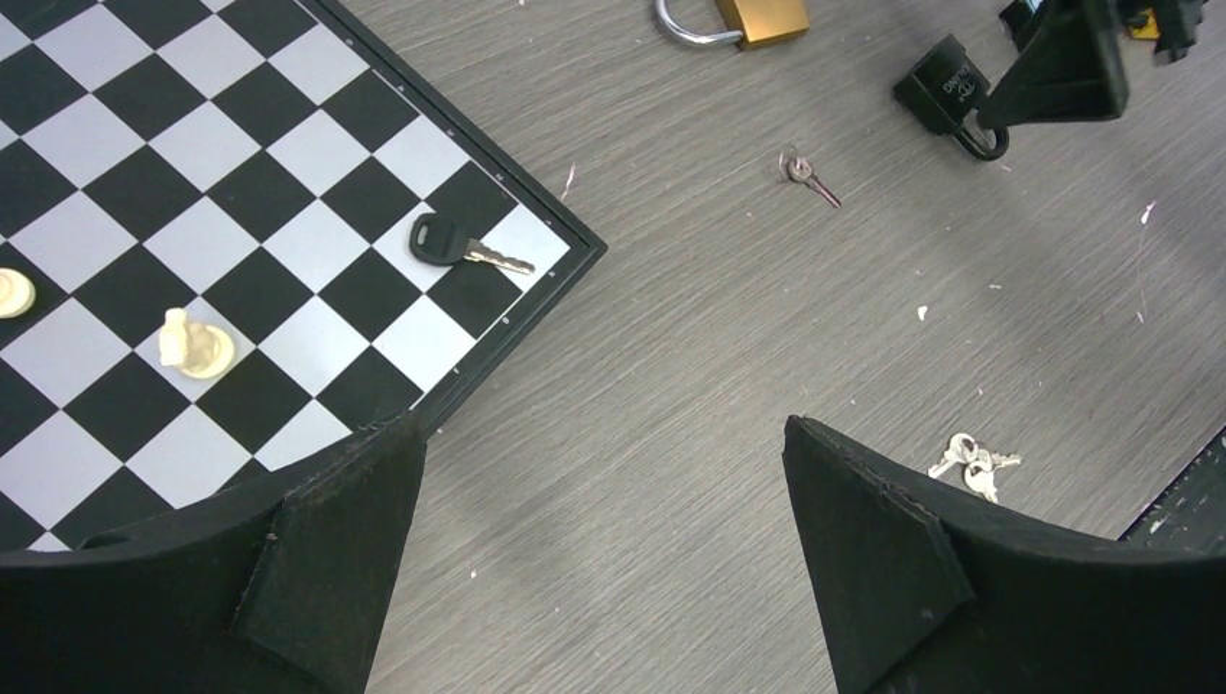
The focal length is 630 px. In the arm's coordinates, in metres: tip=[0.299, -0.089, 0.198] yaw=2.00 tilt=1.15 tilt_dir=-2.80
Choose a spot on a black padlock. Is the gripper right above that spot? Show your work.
Black padlock: pixel (943, 87)
Spot straight below the gripper: (532, 476)
Gap right in the image ~ 0.264 m
Gap up in the image ~ 0.260 m
Image right, in the arm's axes = (cos(yaw), sin(yaw)) = (cos(2.00), sin(2.00)) = (-0.416, 0.909)
Image up, in the arm's axes = (-sin(yaw), cos(yaw)) = (-0.909, -0.416)
Move = gap right * image right + gap up * image up = 0.264 * (-0.416, 0.909) + 0.260 * (-0.909, -0.416) = (-0.346, 0.132) m
Goal = tip + move = (0.299, -0.089) + (-0.346, 0.132) = (-0.047, 0.043) m
Distance to move = sqrt((-0.346)**2 + 0.132**2) = 0.370 m
Lined up (within 0.02 m)? 0.370 >= 0.02, so no
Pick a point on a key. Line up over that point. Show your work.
Key: pixel (440, 245)
Spot straight below the gripper: (532, 476)
Gap right in the image ~ -0.054 m
Gap up in the image ~ 0.111 m
Image right, in the arm's axes = (cos(yaw), sin(yaw)) = (cos(2.00), sin(2.00)) = (-0.416, 0.909)
Image up, in the arm's axes = (-sin(yaw), cos(yaw)) = (-0.909, -0.416)
Move = gap right * image right + gap up * image up = -0.054 * (-0.416, 0.909) + 0.111 * (-0.909, -0.416) = (-0.078, -0.095) m
Goal = tip + move = (0.299, -0.089) + (-0.078, -0.095) = (0.221, -0.184) m
Distance to move = sqrt((-0.078)**2 + (-0.095)**2) = 0.123 m
Already lined up (within 0.02 m)? 0.123 >= 0.02, so no
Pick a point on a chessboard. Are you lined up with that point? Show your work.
Chessboard: pixel (232, 145)
Spot straight below the gripper: (532, 476)
Gap right in the image ~ -0.157 m
Gap up in the image ~ 0.155 m
Image right, in the arm's axes = (cos(yaw), sin(yaw)) = (cos(2.00), sin(2.00)) = (-0.416, 0.909)
Image up, in the arm's axes = (-sin(yaw), cos(yaw)) = (-0.909, -0.416)
Move = gap right * image right + gap up * image up = -0.157 * (-0.416, 0.909) + 0.155 * (-0.909, -0.416) = (-0.076, -0.207) m
Goal = tip + move = (0.299, -0.089) + (-0.076, -0.207) = (0.223, -0.296) m
Distance to move = sqrt((-0.076)**2 + (-0.207)**2) = 0.221 m
Lined up (within 0.02 m)? 0.221 >= 0.02, so no
